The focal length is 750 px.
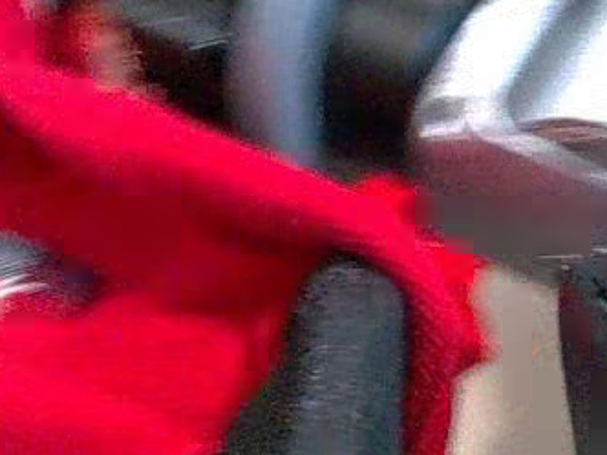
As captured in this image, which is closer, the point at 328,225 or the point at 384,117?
the point at 328,225

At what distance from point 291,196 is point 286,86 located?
0.040 meters

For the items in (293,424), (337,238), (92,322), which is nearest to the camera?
(293,424)

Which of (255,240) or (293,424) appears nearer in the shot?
(293,424)

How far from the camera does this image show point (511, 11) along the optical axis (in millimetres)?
116

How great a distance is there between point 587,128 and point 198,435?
6.5cm

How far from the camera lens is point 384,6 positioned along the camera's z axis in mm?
123

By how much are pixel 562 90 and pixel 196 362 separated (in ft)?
0.213

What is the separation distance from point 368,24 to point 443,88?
1.9 centimetres

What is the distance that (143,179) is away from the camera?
0.105m

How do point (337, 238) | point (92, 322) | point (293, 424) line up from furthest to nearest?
point (92, 322), point (337, 238), point (293, 424)

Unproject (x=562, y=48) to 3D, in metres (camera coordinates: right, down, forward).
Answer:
(0.039, -0.027, 0.108)

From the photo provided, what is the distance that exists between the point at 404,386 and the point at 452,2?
0.071 metres

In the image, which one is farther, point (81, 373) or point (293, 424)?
point (81, 373)

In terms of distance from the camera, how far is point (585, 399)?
0.075m

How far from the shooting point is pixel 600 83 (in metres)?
0.098

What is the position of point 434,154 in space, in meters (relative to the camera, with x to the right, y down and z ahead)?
(0.021, -0.011, 0.114)

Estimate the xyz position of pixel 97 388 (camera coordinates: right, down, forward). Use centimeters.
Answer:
(-2.8, 2.2, 10.9)

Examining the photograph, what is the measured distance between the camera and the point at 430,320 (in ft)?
0.262

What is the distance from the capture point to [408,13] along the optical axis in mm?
121

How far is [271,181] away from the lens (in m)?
0.093

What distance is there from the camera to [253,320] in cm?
10.7

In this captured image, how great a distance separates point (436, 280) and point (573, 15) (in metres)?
0.057
